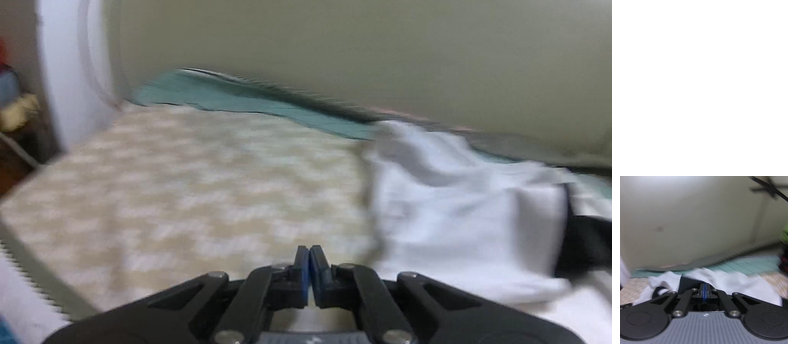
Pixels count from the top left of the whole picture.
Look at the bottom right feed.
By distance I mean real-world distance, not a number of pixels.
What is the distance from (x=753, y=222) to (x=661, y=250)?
1.398ft

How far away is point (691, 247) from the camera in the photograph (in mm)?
406

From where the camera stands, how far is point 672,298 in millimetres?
75

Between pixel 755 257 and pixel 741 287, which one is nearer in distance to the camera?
pixel 741 287

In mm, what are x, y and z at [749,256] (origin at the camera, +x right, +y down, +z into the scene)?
(164, -14, 318)

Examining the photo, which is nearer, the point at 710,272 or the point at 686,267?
the point at 710,272

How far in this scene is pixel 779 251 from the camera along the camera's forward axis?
27.7 centimetres

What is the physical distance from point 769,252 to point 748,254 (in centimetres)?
8.4

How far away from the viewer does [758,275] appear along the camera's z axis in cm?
24.1

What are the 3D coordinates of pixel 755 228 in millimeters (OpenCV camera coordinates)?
(186, -115, 302)

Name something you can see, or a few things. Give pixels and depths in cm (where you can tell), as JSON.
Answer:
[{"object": "black garment", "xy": [689, 283]}, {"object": "white garment", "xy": [736, 283], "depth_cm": 25.2}]

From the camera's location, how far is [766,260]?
27.5 centimetres

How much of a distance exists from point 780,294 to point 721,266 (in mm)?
220

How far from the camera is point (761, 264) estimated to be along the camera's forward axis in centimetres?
27.1

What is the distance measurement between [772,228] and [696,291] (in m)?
0.36

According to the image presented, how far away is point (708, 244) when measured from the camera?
384mm

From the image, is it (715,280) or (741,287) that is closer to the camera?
(741,287)

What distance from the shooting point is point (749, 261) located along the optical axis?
0.990ft
